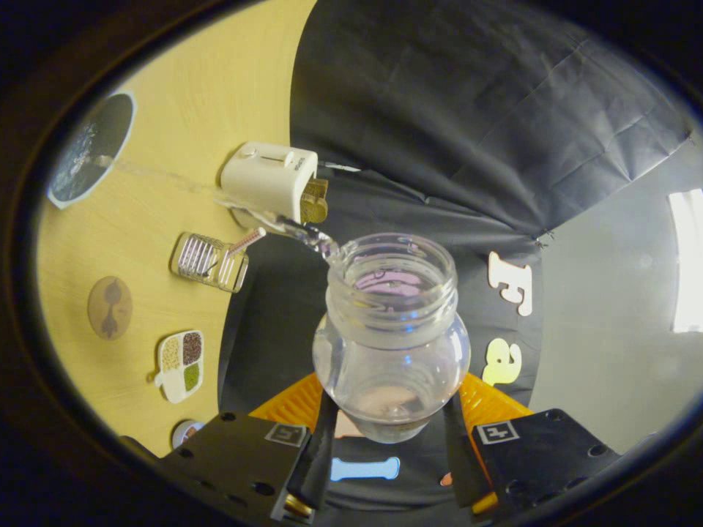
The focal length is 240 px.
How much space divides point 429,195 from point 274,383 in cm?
103.8

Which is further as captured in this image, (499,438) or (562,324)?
(562,324)

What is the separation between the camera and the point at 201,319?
1.421ft

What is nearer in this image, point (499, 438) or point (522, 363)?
point (499, 438)

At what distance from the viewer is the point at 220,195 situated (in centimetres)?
39.9

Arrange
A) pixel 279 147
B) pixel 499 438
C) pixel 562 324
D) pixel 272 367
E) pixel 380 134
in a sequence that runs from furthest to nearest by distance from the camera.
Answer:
pixel 562 324
pixel 380 134
pixel 272 367
pixel 279 147
pixel 499 438

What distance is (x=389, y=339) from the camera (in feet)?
0.239

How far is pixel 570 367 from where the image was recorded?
0.803 metres

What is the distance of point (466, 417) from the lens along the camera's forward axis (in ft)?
0.233

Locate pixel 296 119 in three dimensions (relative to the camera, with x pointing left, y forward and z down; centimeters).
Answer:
(22.8, 71.6, -59.9)

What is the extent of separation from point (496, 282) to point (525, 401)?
0.736m

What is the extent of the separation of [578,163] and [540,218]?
0.453 m

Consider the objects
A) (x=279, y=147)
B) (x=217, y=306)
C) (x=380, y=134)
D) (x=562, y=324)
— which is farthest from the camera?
(x=562, y=324)

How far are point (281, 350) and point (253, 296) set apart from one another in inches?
8.38

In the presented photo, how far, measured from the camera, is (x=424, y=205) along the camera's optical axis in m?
0.996

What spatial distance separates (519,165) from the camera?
713mm

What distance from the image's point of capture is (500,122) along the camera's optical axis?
22.32 inches

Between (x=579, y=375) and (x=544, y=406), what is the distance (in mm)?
322

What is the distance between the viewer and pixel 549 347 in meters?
0.898

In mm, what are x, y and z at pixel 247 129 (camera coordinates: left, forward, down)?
(232, 391, -317)

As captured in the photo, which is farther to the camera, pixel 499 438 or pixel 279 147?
pixel 279 147

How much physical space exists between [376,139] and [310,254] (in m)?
0.538

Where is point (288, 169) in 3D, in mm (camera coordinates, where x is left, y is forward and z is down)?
(114, 374, -183)
